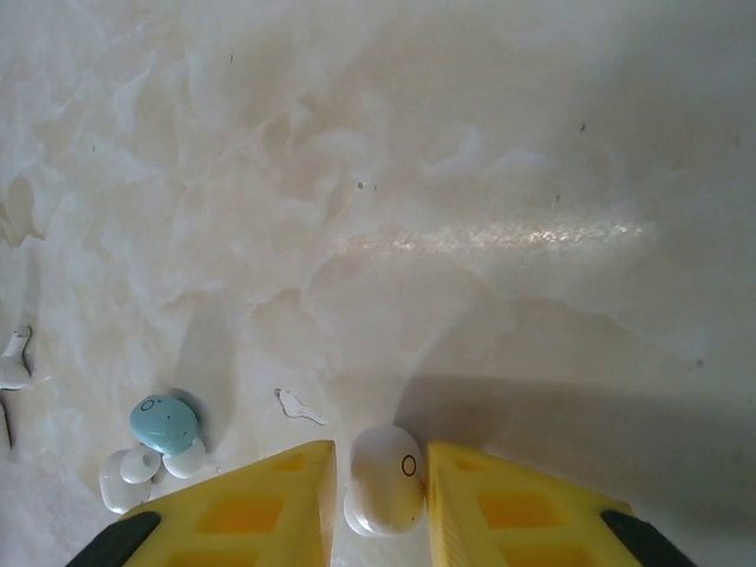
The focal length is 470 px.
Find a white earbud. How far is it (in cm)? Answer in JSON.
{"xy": [386, 478], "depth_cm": 9.3}
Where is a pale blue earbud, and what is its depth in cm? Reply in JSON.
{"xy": [163, 423], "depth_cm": 13.5}
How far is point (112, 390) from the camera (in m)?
0.172
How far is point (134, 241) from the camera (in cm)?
14.8
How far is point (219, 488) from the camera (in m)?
0.071
